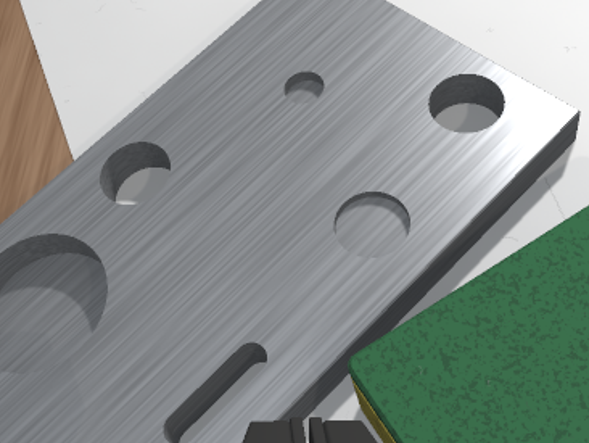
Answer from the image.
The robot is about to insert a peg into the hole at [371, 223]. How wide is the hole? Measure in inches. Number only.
0.9

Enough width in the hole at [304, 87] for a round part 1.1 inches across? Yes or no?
no

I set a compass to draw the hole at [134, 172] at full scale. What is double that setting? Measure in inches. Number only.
1.0

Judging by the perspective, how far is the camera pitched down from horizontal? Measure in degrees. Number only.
59

